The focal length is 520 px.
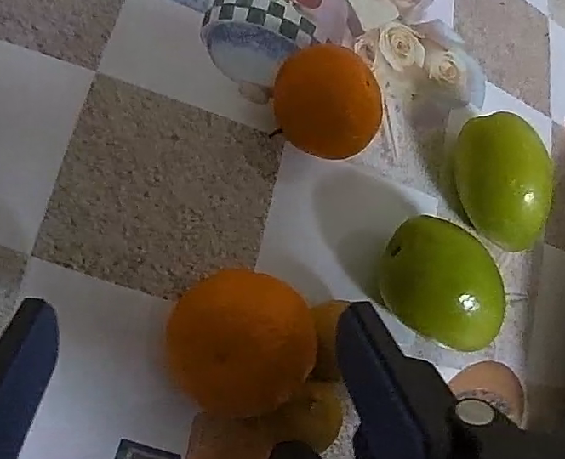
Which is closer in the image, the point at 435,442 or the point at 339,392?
the point at 435,442

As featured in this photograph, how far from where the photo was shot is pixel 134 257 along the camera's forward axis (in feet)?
0.497

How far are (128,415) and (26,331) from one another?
0.061 metres

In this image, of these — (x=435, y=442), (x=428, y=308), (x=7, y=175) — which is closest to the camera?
(x=435, y=442)

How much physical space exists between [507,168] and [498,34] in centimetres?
9.2

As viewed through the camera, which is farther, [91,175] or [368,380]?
[91,175]

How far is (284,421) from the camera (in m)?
0.145

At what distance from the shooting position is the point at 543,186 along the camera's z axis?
17.8cm

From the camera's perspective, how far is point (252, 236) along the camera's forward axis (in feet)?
0.548

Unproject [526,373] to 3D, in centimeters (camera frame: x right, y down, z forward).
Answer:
(10.9, 6.5, 20.9)

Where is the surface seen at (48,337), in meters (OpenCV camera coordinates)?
(-0.050, 0.025, 0.104)

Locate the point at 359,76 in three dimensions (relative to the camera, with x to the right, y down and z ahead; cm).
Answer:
(2.5, -4.7, 15.6)

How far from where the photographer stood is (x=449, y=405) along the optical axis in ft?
0.301

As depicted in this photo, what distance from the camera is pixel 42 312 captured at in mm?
103

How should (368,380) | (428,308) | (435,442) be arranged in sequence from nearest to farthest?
1. (435,442)
2. (368,380)
3. (428,308)

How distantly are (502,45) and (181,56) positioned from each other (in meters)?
0.157

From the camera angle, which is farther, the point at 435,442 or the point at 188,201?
the point at 188,201

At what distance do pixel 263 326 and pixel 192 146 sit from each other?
0.213ft

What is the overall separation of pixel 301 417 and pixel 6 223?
103mm

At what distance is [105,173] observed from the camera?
15.1 cm

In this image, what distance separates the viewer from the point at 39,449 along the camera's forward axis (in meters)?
0.133

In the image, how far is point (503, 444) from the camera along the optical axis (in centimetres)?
7.9

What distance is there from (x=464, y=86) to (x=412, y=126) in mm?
38
